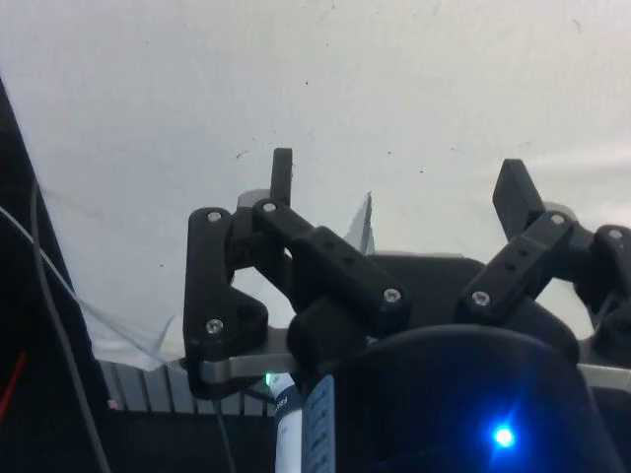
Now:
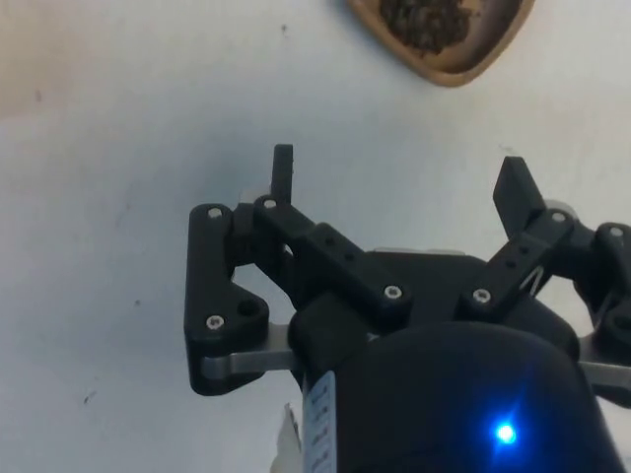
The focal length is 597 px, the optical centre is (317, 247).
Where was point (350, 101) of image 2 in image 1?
out of view
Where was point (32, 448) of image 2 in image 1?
[180, 193]
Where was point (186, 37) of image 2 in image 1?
out of view
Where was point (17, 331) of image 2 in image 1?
[217, 90]
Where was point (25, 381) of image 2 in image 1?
[202, 133]
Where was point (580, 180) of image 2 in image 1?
[617, 57]
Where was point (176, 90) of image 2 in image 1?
out of view
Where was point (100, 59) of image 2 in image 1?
out of view
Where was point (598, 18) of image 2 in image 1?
out of view
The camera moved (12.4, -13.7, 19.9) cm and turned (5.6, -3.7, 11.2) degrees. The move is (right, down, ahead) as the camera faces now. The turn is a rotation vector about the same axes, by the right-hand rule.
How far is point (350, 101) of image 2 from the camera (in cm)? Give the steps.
Same point in image 1: out of view, so can't triangulate
Estimated depth ≈ 32.2 cm
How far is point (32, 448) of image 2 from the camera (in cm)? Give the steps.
Same point in image 1: (180, 193)
Lens distortion: small
Corrected for the turn = (180, 193) rotated by (-5.6, 3.7, -11.2) degrees = (218, 275)
Parallax in x = 218 - 32 = 186 px
Pixels from centre = 218 - 317 = -99 px
Depth = (focal length × move right - pixels from centre × move ahead) / parallax = (597 × 12.4 - (-99) × 19.9) / 186 = (7402.8 - (-1970.1)) / 186 = 9372.9 / 186 = 50.4 cm
